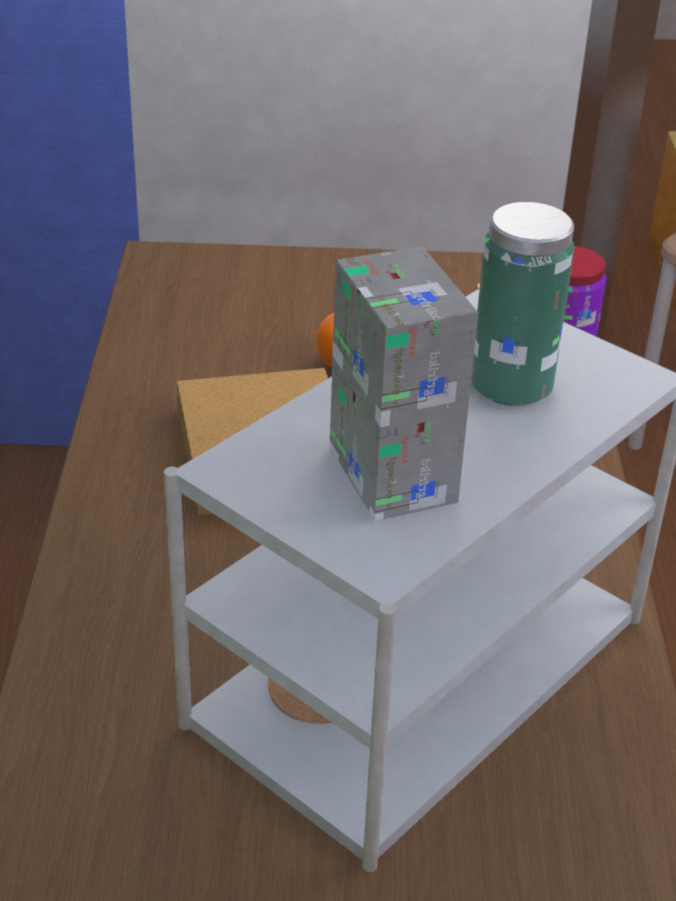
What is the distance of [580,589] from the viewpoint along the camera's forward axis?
53.57 inches

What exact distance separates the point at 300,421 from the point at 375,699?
0.239 m

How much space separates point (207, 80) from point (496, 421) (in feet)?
3.376

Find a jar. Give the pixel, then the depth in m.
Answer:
(522, 303), 1.075 m

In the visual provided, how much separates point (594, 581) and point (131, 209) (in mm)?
1359

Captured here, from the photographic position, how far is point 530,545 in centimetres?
120.6

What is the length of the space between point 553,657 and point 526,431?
0.273 metres

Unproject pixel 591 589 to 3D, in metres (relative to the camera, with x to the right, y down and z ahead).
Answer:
(0.247, 0.136, 1.361)

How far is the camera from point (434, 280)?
0.969 m

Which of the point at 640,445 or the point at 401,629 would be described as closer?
the point at 401,629

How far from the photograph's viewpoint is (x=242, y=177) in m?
2.056

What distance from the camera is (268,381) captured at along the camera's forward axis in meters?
1.585

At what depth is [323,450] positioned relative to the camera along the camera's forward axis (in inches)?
42.73

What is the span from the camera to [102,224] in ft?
8.159

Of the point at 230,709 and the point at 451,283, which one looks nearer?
the point at 451,283

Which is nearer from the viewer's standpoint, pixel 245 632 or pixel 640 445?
pixel 245 632

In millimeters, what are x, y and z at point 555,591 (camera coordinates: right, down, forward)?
(182, 118, 1166)

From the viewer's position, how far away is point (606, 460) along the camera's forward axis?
1.554 metres
